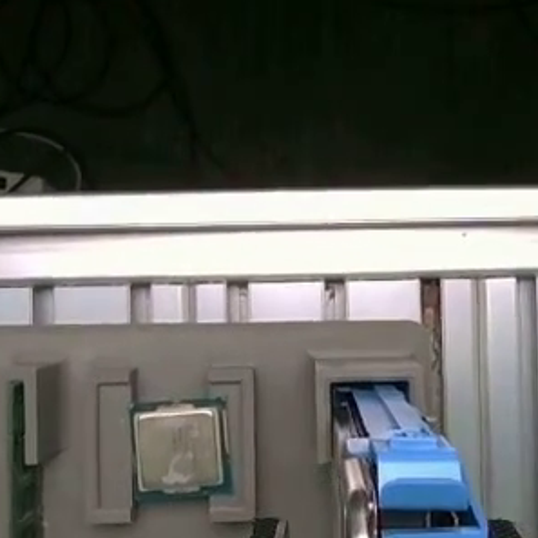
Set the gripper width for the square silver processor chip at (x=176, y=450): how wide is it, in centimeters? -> 3.5 cm
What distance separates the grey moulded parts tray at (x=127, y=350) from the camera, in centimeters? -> 28.4 cm
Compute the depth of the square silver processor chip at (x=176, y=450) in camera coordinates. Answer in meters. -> 0.272 m
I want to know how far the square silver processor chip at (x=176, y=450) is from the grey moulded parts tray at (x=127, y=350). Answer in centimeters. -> 4.4 cm
